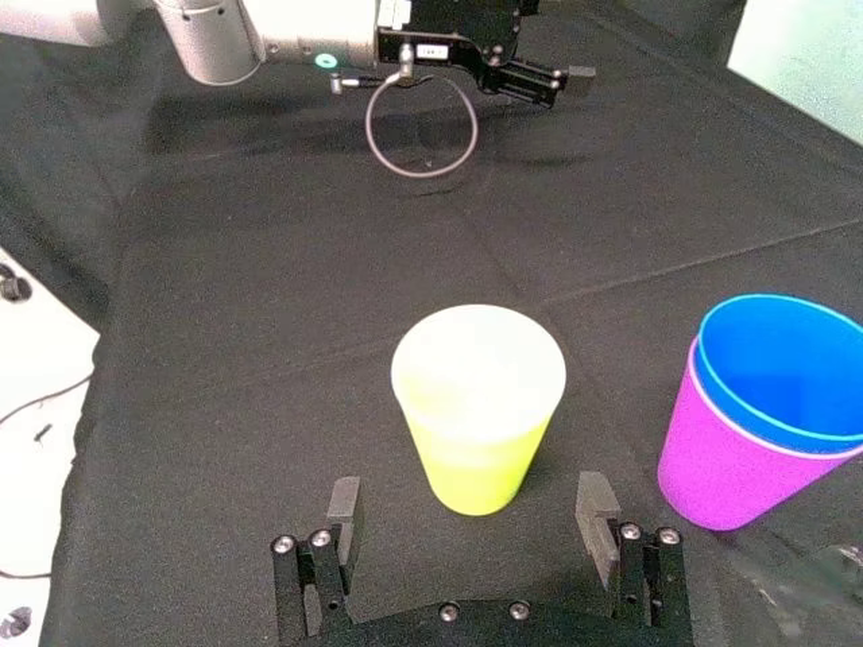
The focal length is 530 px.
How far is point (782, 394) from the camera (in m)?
0.22
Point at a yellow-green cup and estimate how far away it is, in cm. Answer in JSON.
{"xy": [478, 370], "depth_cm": 21.9}
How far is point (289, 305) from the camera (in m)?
0.34
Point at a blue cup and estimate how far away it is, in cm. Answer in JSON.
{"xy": [777, 356], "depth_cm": 21.6}
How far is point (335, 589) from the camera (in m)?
0.14
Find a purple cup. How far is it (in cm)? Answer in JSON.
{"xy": [723, 475], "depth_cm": 19.5}
